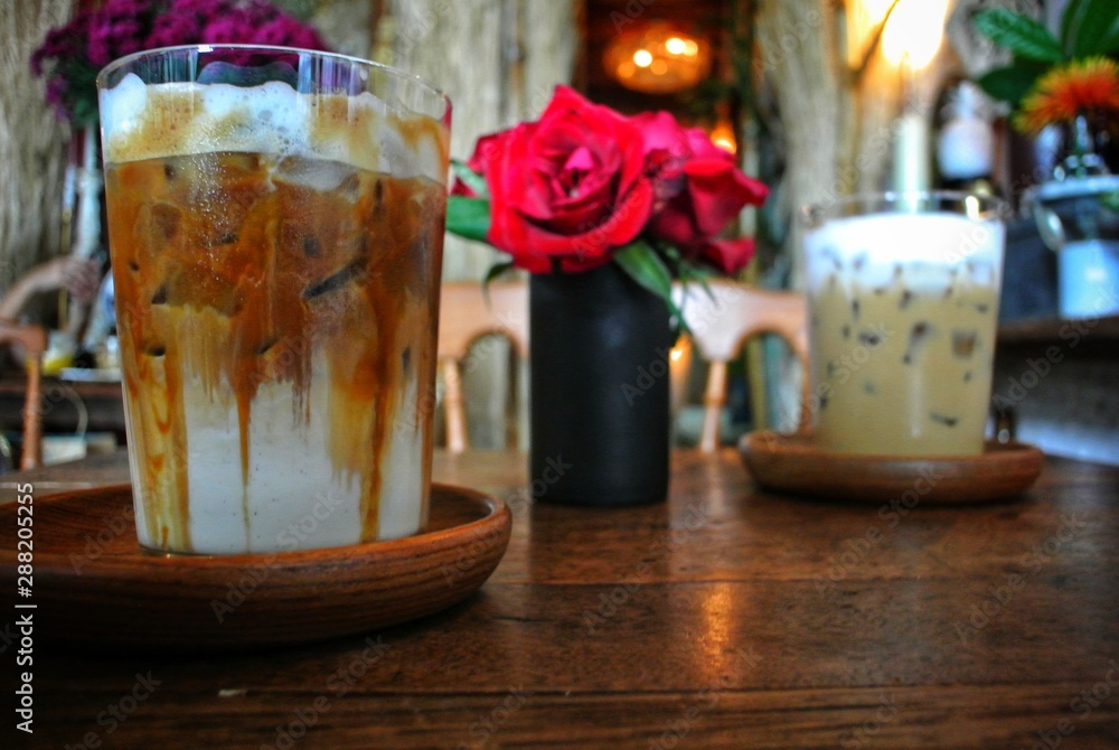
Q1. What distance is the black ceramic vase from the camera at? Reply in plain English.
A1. Somewhere near 43.6 cm.

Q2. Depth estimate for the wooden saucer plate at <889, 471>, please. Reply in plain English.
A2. It's 42.0 cm away.

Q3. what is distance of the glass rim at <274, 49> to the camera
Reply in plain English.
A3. Its depth is about 26.5 cm.

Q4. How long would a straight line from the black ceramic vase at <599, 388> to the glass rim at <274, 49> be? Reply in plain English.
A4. About 21.4 cm.

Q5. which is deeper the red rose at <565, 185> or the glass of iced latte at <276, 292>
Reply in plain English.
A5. The red rose is more distant.

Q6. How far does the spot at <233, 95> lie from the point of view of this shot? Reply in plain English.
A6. 26.6 cm or so.

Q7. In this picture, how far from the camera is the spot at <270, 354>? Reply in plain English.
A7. About 26.8 cm.

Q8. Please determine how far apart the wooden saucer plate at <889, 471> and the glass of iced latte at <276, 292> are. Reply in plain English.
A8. roughly 26.6 cm

